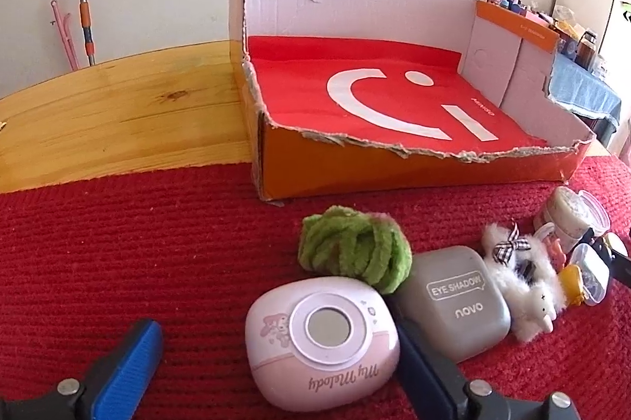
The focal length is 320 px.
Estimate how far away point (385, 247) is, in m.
0.11
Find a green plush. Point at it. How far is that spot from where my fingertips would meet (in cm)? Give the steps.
Where the fingertips would meet: pixel (273, 319), depth ≈ 13.1 cm
Green plush: pixel (341, 242), depth ≈ 11.1 cm
Forward = object depth - fingertip depth = 11.1 - 13.1 = -2.0 cm
Right of the fingertips ≈ 2.4 cm
Down from the fingertips ≈ -3.2 cm
Straight-line distance = sqrt(forward^2 + right^2 + down^2) = sqrt((-2.0)^2 + 2.4^2 + (-3.2)^2) = 4.5 cm
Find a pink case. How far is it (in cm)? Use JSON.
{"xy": [303, 376], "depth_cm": 8.8}
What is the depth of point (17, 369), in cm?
9.8
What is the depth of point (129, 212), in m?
0.16
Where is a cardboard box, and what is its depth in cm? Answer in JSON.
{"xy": [315, 34], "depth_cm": 27.2}
